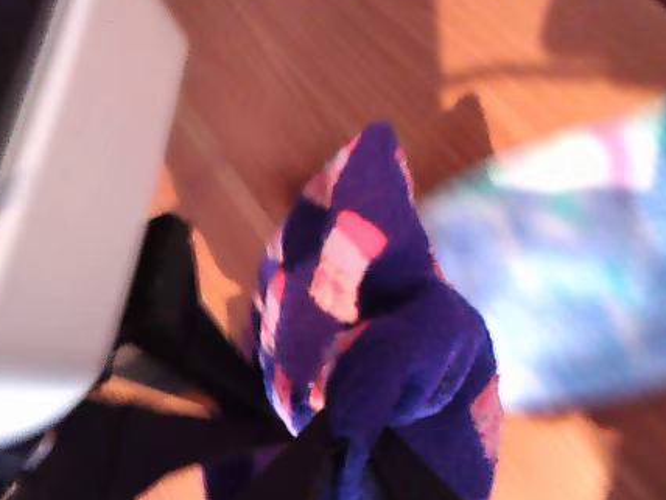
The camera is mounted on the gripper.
closer one (the spot at (x=33, y=438), the spot at (x=646, y=200)) - The spot at (x=33, y=438)
measured depth of the spot at (x=112, y=492) - 0.146 m
closest to lens, the spot at (x=84, y=390) or the spot at (x=189, y=285) - The spot at (x=84, y=390)
measured depth of the spot at (x=94, y=264) - 0.085 m
the spot at (x=94, y=264) / the spot at (x=189, y=285) distance - 0.089 m
